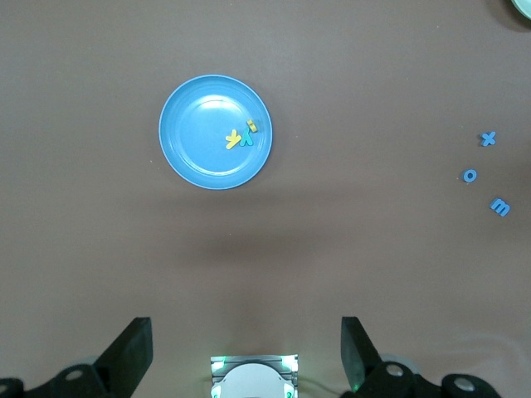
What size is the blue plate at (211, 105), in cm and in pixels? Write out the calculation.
Actual size ≈ 19.8 cm
Edge pixels: (215, 75), (215, 188)
Apparent size = 188 - 75 = 113 px
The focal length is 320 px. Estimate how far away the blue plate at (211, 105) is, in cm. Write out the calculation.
Distance = focal length · actual size / apparent size = 320 · 19.8 / 113 = 56.1 cm
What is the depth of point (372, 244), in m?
0.65
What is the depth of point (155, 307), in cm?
67.4
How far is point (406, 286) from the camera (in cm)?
68.2
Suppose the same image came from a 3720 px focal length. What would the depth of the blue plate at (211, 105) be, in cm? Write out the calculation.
Distance = focal length · actual size / apparent size = 3720 · 19.8 / 113 = 651.8 cm
